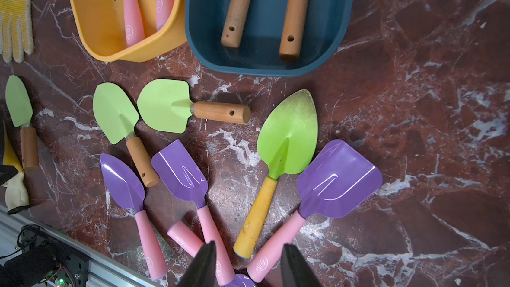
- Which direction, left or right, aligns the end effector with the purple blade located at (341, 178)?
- right
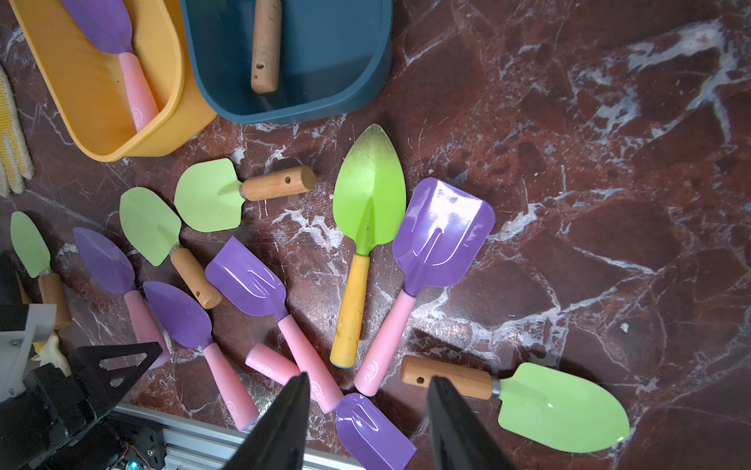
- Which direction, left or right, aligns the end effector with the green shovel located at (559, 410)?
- right
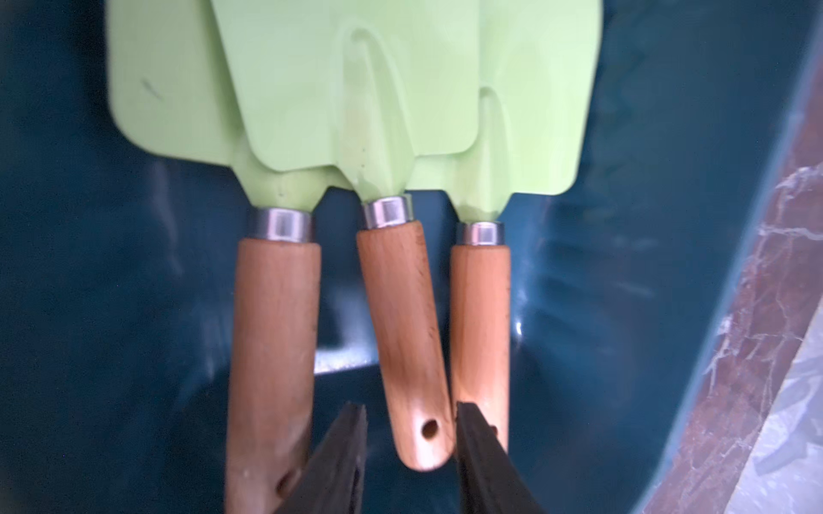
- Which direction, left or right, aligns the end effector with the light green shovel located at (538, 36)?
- right
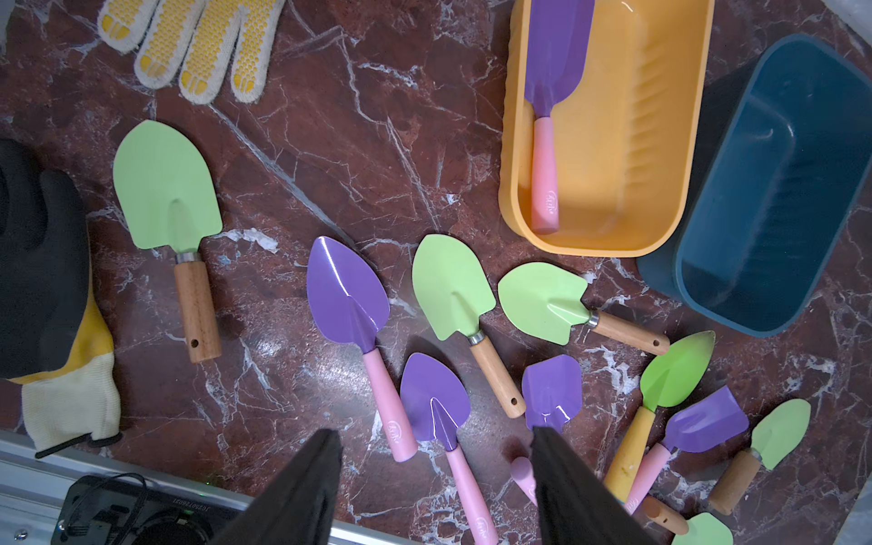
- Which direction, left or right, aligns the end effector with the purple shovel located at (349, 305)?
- left
